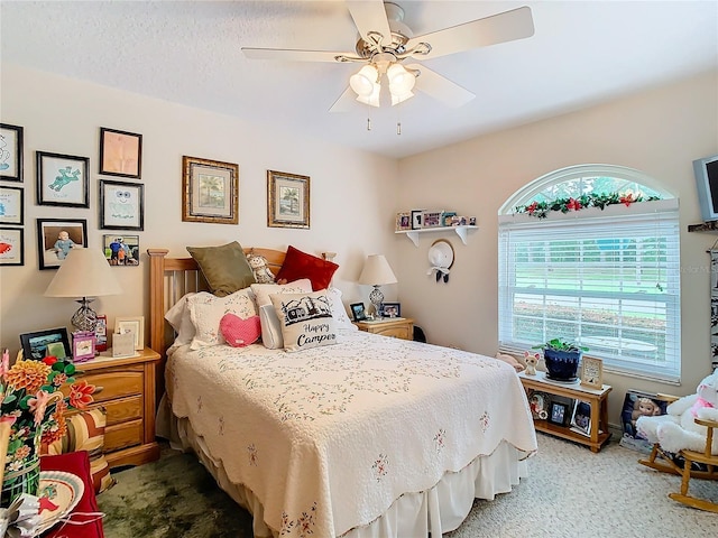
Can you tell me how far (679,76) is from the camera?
2467 mm

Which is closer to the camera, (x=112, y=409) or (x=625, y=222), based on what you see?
(x=112, y=409)

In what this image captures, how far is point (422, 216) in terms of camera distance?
4074 millimetres

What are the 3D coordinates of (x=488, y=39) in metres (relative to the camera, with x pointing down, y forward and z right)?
(-0.99, 1.61, 0.56)

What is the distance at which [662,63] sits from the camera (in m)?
2.29

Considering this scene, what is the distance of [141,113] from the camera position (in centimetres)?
279

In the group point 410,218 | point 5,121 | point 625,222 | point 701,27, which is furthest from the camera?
point 410,218

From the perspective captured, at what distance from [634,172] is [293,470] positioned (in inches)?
121

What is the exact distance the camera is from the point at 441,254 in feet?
12.9

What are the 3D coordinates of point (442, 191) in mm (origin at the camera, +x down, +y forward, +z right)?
(-835, 4008, 895)

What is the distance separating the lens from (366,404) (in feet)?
5.16

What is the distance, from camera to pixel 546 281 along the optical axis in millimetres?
3305

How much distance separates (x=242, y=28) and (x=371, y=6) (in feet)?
2.86

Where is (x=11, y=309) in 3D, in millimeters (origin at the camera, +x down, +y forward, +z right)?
(256, 2338, -2169)

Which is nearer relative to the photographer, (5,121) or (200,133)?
(5,121)

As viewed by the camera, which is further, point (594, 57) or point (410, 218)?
point (410, 218)

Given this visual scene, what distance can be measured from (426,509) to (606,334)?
2.18 m

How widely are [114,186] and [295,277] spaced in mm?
1507

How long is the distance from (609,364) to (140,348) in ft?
11.5

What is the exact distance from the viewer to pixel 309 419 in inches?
56.8

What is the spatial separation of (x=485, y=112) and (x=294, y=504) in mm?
3013

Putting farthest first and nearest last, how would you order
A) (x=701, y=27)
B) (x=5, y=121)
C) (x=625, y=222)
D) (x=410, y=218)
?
(x=410, y=218) → (x=625, y=222) → (x=5, y=121) → (x=701, y=27)

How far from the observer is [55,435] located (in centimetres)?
104
